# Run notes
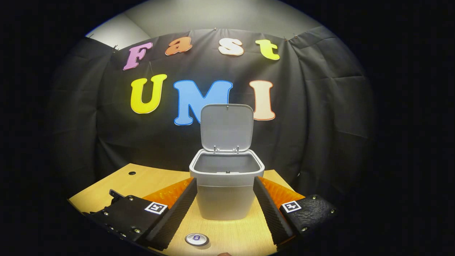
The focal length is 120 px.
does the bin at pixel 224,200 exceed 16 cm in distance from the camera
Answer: Yes
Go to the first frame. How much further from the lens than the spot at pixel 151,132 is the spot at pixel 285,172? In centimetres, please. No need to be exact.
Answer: 12 cm
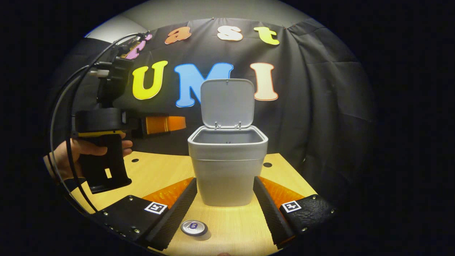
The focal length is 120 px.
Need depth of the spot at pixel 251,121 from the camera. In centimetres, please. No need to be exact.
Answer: 42 cm
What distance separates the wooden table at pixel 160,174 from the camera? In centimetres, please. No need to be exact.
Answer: 46 cm
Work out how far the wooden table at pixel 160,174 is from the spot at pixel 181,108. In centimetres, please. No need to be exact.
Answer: 43 cm
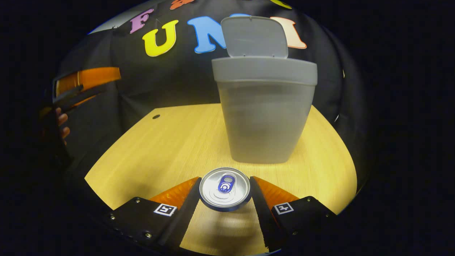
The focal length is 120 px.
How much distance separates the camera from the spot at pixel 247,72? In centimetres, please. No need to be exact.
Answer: 15 cm
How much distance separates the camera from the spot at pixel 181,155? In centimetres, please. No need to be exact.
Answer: 35 cm
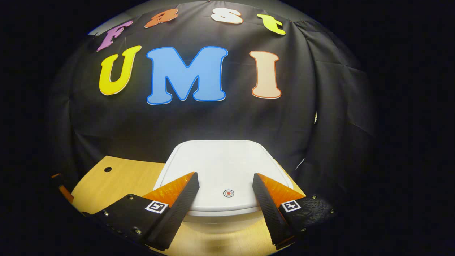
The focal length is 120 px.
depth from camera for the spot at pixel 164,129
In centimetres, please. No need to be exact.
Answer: 46 cm
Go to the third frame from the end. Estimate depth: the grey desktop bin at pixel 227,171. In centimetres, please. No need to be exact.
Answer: 26 cm
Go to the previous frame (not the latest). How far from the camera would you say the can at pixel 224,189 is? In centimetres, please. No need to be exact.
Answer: 12 cm
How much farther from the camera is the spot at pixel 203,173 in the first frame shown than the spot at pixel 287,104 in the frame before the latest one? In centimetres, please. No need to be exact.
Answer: 7 cm
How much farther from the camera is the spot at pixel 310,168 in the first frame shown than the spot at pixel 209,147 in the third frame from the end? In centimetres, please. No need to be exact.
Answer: 37 cm
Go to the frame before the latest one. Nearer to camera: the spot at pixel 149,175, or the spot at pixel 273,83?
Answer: The spot at pixel 273,83
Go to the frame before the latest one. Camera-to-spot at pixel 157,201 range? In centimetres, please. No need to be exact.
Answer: 7 cm
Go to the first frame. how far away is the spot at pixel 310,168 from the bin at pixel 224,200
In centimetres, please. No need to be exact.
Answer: 71 cm
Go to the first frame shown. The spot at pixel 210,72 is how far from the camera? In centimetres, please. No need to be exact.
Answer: 62 cm
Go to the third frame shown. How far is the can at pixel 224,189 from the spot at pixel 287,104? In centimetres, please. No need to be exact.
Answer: 17 cm
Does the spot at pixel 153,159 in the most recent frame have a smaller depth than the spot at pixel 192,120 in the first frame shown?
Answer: Yes
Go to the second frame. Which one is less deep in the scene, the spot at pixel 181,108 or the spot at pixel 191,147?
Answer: The spot at pixel 191,147
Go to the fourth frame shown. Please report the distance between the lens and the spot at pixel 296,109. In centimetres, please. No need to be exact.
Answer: 54 cm
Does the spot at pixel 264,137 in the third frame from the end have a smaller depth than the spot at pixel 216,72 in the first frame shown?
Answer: Yes
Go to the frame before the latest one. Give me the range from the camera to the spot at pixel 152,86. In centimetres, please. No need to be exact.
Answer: 60 cm
